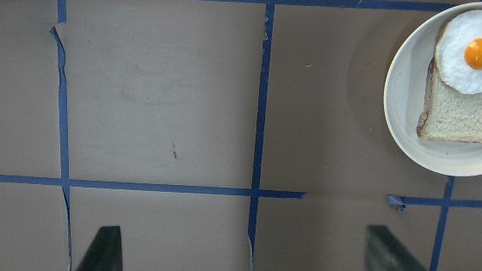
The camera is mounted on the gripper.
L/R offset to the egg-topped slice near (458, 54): 0.262 m right
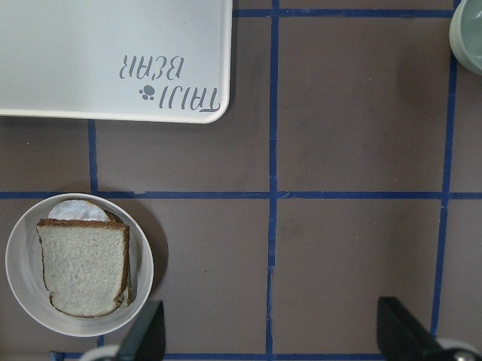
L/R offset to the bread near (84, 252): 0.217 m left
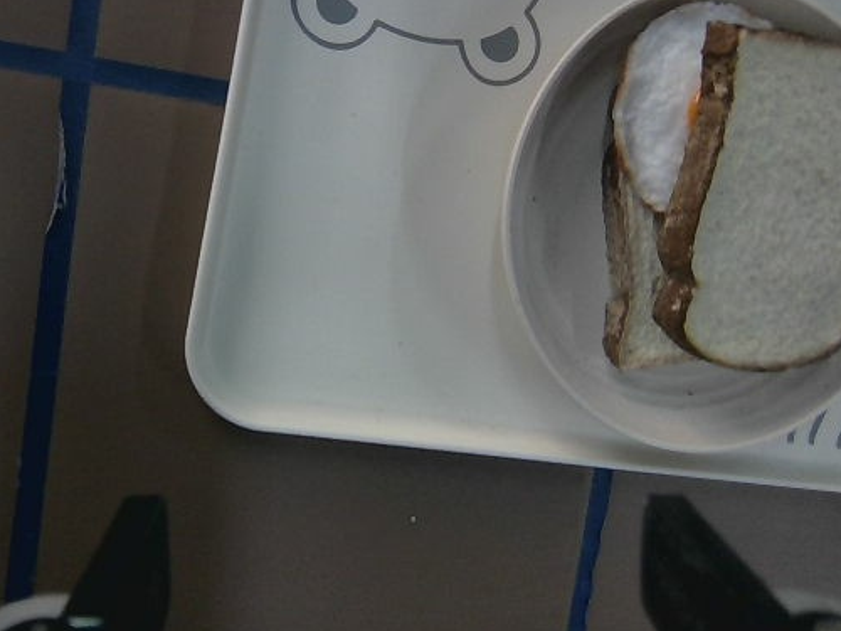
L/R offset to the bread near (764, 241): 0.147 m right
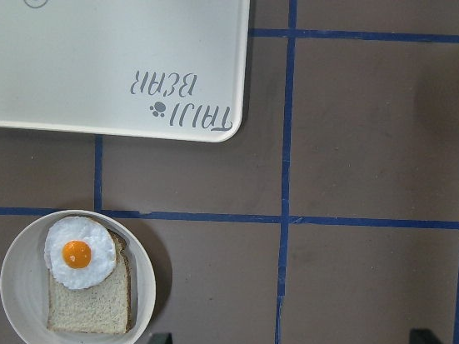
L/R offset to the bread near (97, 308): 0.224 m left
